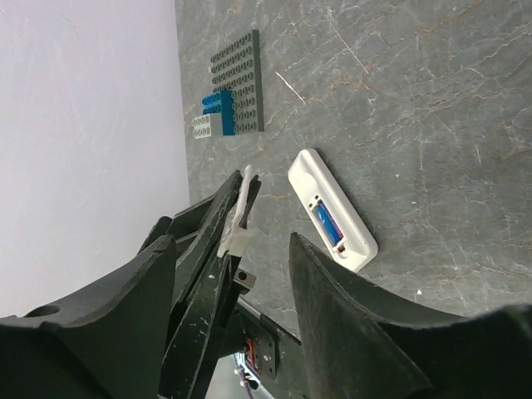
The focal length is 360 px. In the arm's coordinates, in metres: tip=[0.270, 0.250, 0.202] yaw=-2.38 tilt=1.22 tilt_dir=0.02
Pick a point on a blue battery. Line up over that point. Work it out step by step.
Blue battery: pixel (333, 233)
Going straight down, the gripper lands at: (494, 200)
Gap right in the image ≈ -0.127 m
Gap up in the image ≈ -0.053 m
Image right, in the arm's axes = (cos(yaw), sin(yaw)) = (cos(-2.38), sin(-2.38)) = (-0.724, -0.690)
Image up, in the arm's axes = (-sin(yaw), cos(yaw)) = (0.690, -0.724)
Move = gap right × image right + gap up × image up = -0.127 × (-0.724, -0.690) + (-0.053) × (0.690, -0.724) = (0.055, 0.126) m
Goal = tip + move = (0.270, 0.250) + (0.055, 0.126) = (0.325, 0.376) m
Length of the move = √(0.055² + 0.126²) = 0.137 m
Lined up before the move (within 0.02 m)? 0.137 ≥ 0.02, so no
